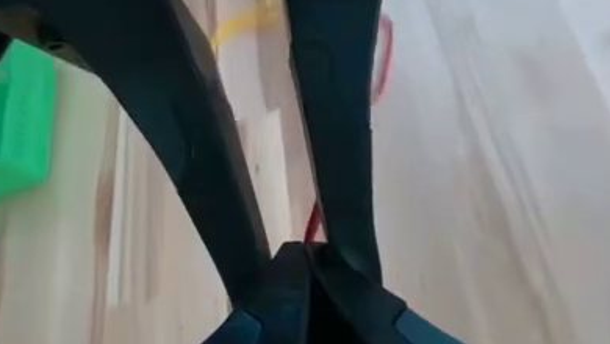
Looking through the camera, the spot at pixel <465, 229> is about 0.271 m away.
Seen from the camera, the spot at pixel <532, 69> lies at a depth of 0.297 m.
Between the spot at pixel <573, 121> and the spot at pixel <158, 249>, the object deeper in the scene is the spot at pixel <158, 249>.
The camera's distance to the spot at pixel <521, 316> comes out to 0.246 m.
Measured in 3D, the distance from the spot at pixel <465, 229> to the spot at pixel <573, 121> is 0.081 m.
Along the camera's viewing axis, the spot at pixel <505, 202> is 0.271 m out.
